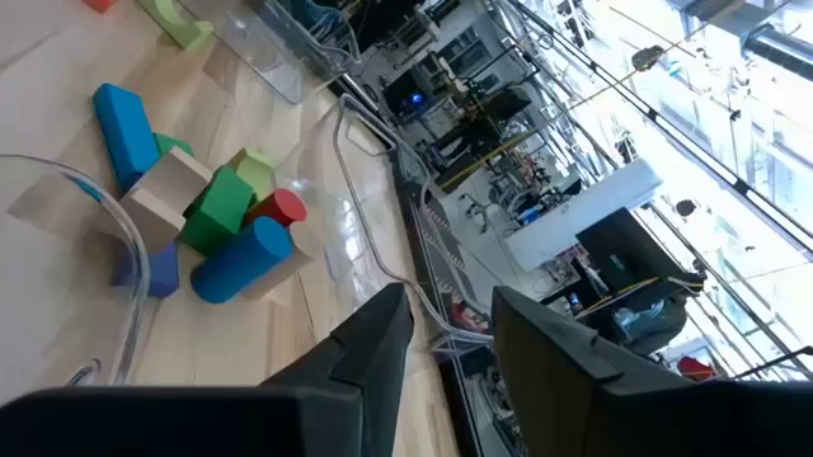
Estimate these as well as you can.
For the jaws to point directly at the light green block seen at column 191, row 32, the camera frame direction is up.
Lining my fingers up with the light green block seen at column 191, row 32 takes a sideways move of 23 centimeters left.
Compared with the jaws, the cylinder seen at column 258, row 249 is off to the left.
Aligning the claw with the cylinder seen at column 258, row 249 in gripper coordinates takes 10 centimeters left and 4 centimeters down.
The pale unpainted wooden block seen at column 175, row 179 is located 21 centimeters from the end effector's fingertips.
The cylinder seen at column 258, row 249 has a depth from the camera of 24 centimeters.
